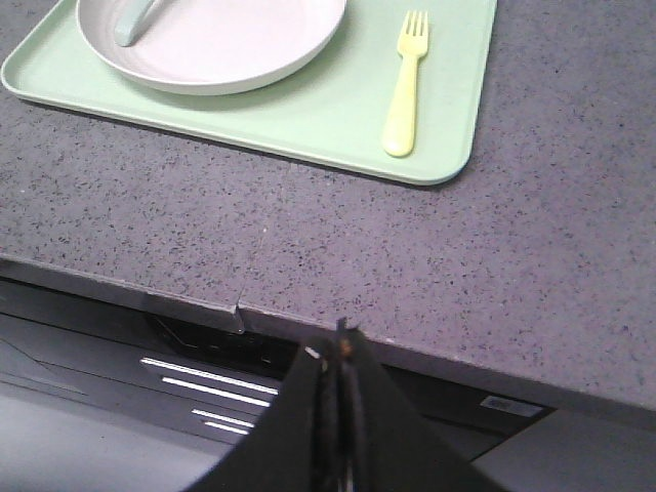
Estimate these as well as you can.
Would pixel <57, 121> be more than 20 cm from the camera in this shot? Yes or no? yes
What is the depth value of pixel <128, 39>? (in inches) 16.6 in
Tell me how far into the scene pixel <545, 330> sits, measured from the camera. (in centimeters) 30.4 cm
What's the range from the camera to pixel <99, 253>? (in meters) 0.333 m
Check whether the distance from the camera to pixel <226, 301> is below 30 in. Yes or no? yes
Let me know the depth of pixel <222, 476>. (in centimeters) 6.4 cm
